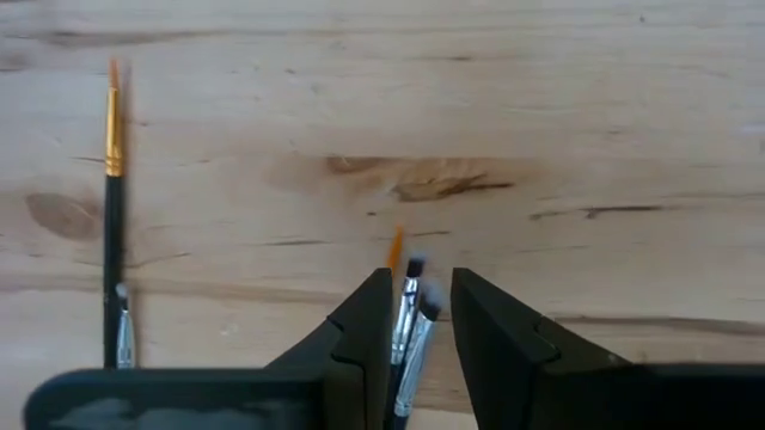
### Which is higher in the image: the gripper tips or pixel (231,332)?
The gripper tips are higher in the image.

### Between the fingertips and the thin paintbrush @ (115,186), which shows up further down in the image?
The fingertips are further down in the image.

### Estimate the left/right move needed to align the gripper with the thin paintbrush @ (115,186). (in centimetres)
It comes to 9.9 centimetres to the left.

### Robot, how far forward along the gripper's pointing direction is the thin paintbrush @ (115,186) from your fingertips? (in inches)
Close to 0.9 inches.

